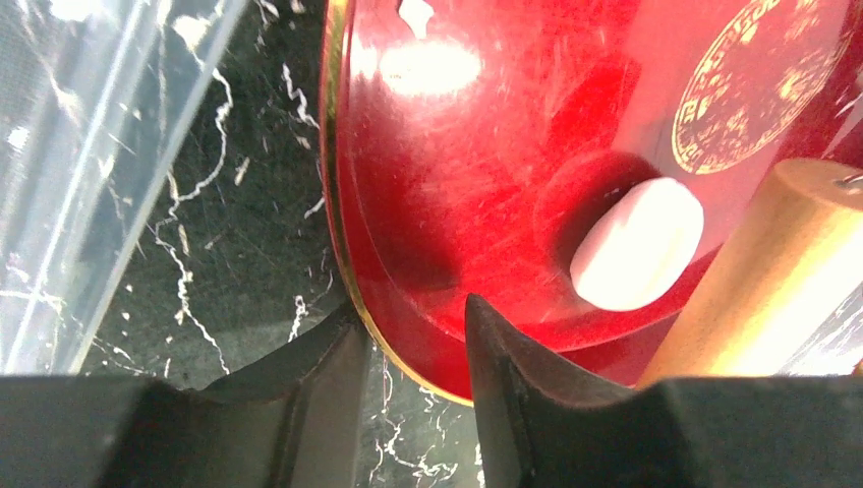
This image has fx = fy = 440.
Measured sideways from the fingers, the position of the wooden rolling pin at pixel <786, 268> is 0.098 m to the right.
